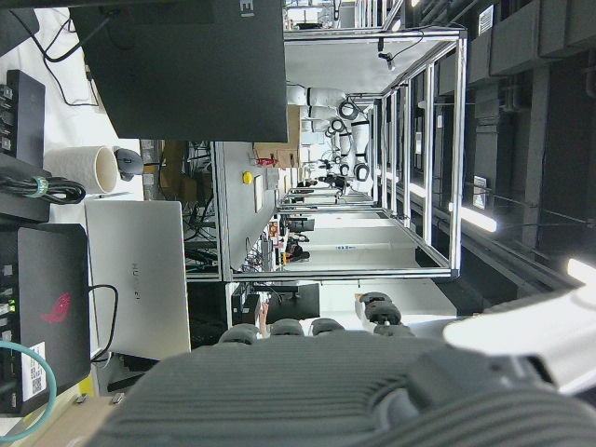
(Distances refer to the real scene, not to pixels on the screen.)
Judging from the image, how far is the spot at (87, 63) from the spot at (424, 431)? A rough figure will do.
Answer: 82 cm
What distance separates the spot at (154, 113) from the camera? A rough figure will do.
Answer: 78 cm
At what distance from the camera does the spot at (87, 63) appear? A rough figure will do.
Answer: 73 cm
I'd like the distance from the camera to the spot at (424, 431). A rough figure will do.
Answer: 6 cm
Would you say the spot at (177, 403) or the spot at (19, 46) is farther from the camera?
Answer: the spot at (19, 46)
